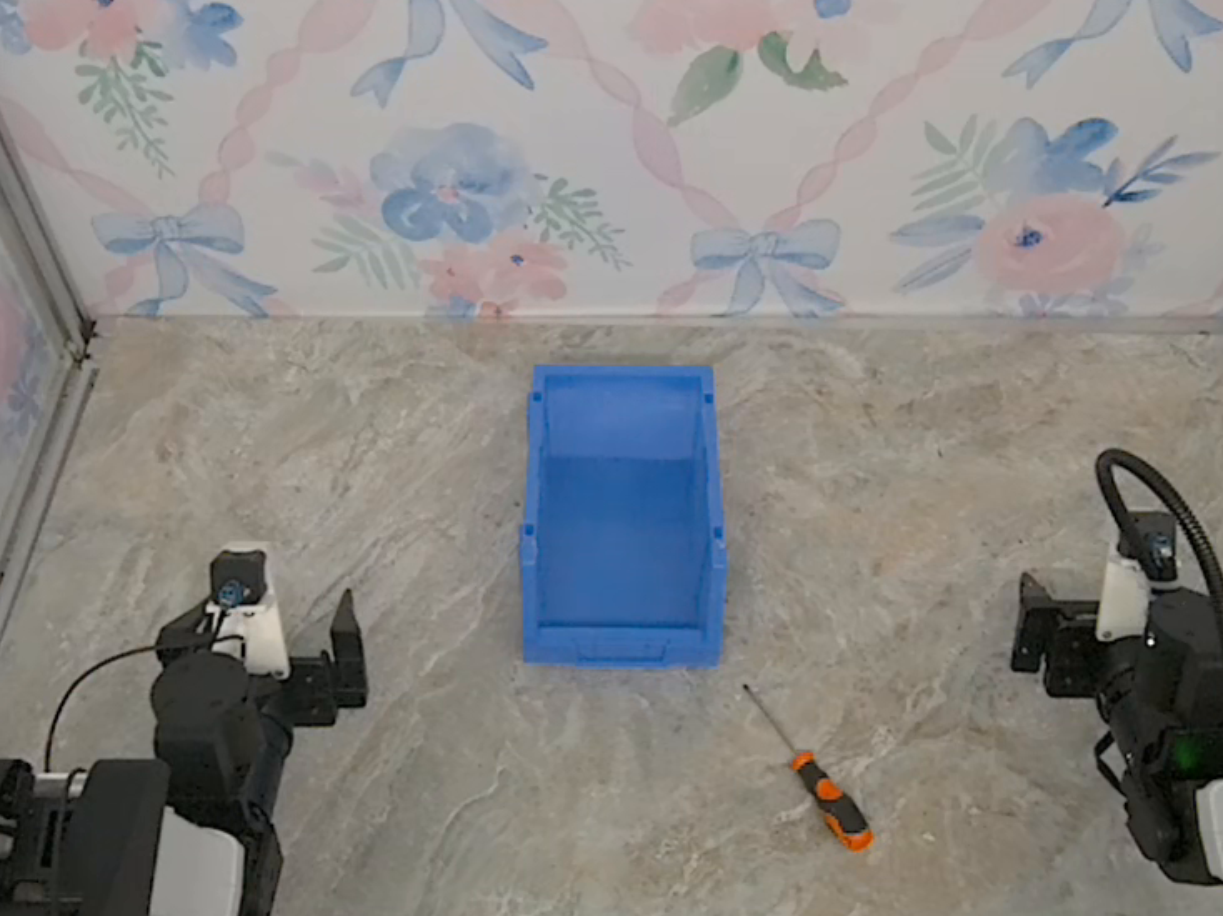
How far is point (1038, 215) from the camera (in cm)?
116.7
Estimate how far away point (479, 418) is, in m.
1.150
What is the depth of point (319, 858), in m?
0.894
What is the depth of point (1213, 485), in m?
1.104
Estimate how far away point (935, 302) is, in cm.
124.5
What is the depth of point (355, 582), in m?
1.041
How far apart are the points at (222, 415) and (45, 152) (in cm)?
27.7
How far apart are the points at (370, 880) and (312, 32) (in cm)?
66.6
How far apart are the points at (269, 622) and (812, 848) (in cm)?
41.9
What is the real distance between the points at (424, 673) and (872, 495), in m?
0.421
